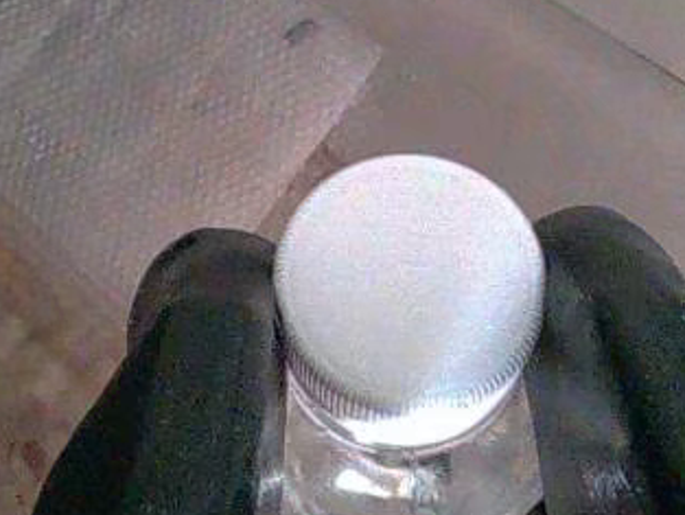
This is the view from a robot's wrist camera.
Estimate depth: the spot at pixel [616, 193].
~65.2 cm
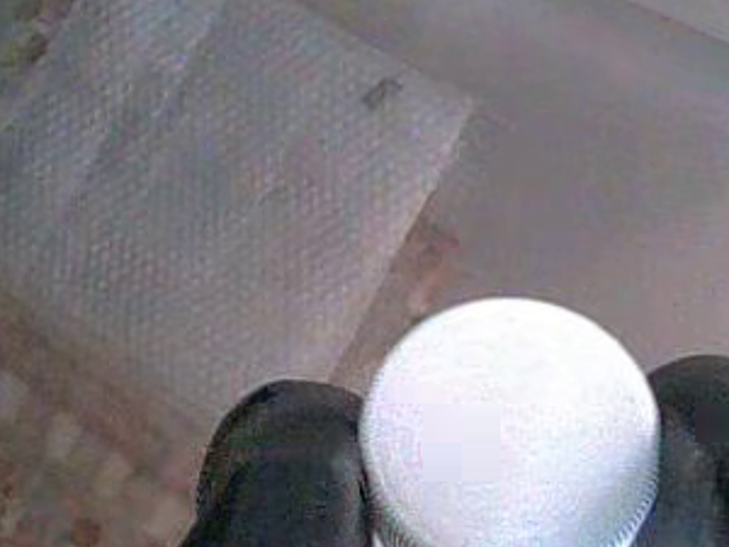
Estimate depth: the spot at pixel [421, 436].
~8.8 cm
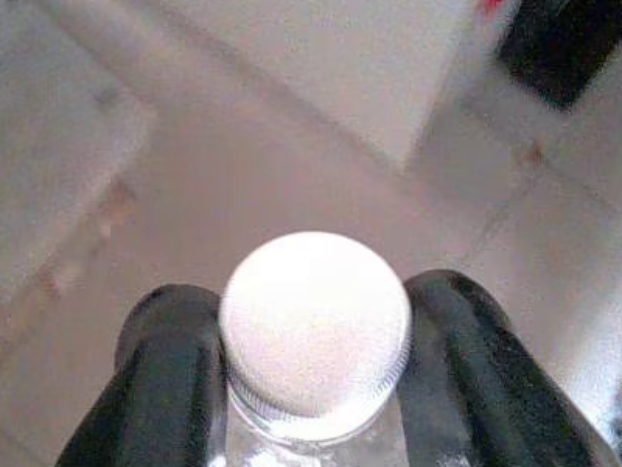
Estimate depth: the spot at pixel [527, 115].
~66.9 cm
